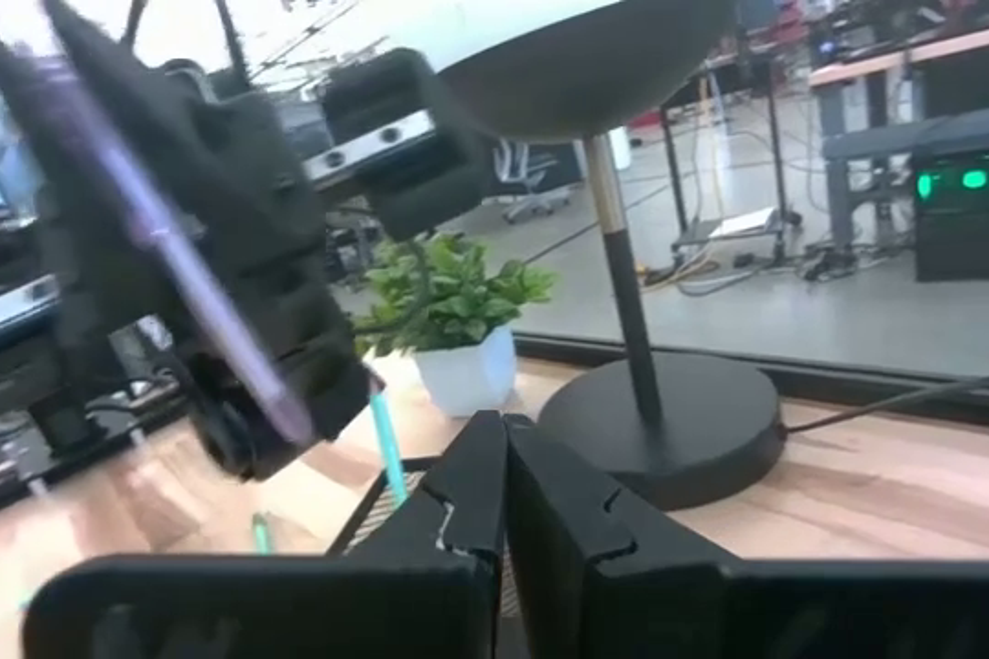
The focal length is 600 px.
Query: to get to the purple pen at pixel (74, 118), which way does the gripper go and how far on each axis
(in millimeters)
Result: left by 94, up by 55, forward by 45
